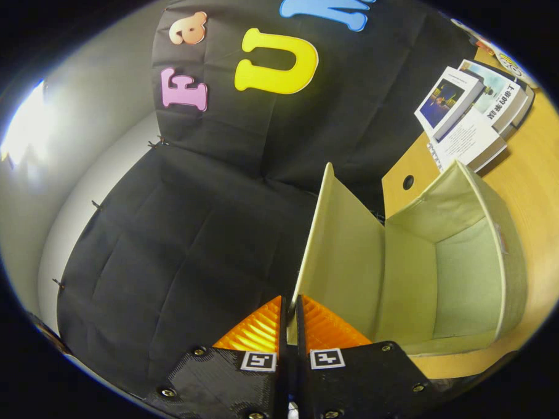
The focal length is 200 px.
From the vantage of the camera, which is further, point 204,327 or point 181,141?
point 181,141

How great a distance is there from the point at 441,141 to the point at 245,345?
0.533m

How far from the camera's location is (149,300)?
647mm

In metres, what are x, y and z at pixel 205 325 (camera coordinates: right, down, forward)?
(-0.305, 0.522, 0.641)

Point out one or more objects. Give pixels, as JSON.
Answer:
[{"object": "open cream fabric storage box", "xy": [463, 264]}, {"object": "pale cream fabric lid", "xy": [337, 253]}, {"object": "honey-yellow wooden table", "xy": [542, 191]}]

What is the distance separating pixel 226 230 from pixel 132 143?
74.88 inches

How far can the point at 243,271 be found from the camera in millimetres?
789

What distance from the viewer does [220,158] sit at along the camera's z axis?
1.089 metres

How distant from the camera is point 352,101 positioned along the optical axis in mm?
592

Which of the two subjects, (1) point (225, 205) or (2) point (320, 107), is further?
(1) point (225, 205)

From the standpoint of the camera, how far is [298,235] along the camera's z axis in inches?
35.79

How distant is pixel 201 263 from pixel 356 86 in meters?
0.982

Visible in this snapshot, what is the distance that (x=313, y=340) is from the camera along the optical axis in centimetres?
7.9

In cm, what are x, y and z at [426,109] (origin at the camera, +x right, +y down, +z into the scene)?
(38.5, -31.6, 36.5)

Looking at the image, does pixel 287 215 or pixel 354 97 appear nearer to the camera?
pixel 354 97

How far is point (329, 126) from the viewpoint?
2.351ft

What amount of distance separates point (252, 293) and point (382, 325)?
626mm

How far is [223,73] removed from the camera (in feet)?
2.056
